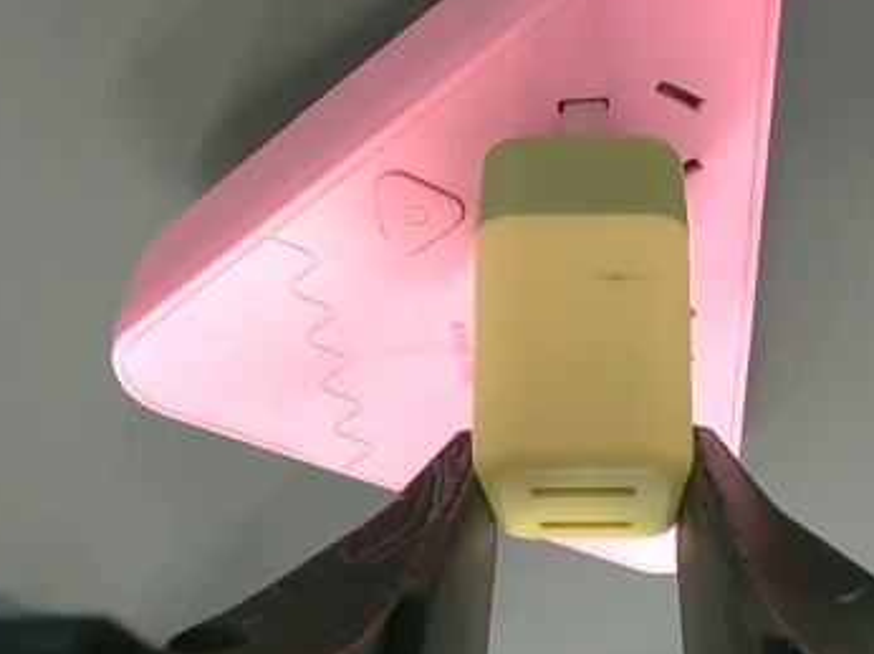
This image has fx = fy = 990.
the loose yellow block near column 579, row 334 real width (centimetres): 3
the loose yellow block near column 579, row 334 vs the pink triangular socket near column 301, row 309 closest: loose yellow block
